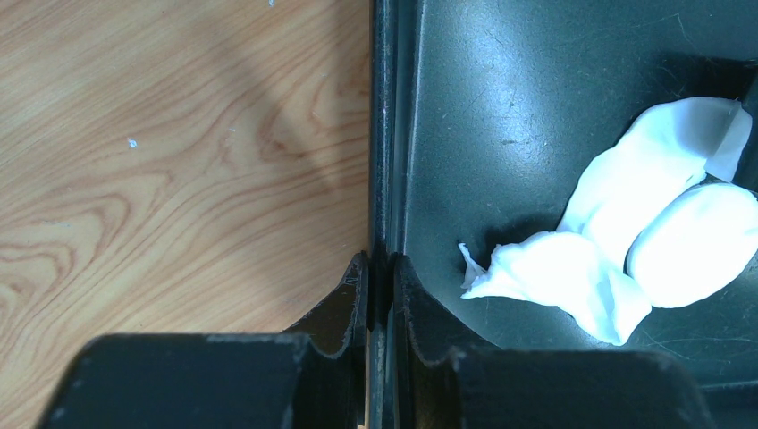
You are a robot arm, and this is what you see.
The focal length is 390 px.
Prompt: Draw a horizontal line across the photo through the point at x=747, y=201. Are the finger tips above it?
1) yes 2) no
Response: 2)

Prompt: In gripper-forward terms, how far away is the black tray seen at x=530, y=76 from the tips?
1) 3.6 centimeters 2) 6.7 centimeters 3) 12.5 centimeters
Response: 1)

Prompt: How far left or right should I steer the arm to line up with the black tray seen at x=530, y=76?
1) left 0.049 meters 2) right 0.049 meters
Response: 2)

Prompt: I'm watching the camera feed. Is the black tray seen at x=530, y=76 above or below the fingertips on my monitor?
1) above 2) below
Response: 1)

